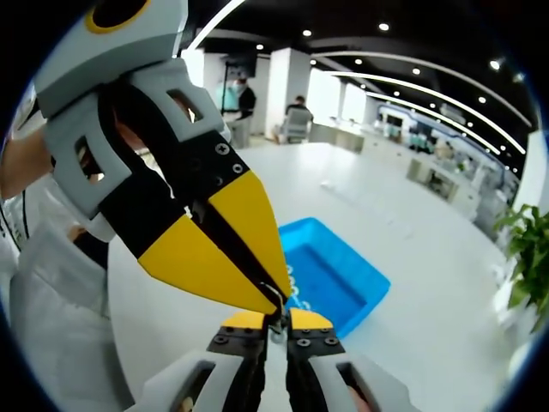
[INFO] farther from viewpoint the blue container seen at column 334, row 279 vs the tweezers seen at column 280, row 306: the blue container
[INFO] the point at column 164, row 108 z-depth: 0.056 m
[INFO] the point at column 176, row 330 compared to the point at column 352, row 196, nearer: the point at column 176, row 330
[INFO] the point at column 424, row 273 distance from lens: 0.277 m
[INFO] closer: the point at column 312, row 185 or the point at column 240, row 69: the point at column 312, row 185
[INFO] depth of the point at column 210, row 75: 2.546 m
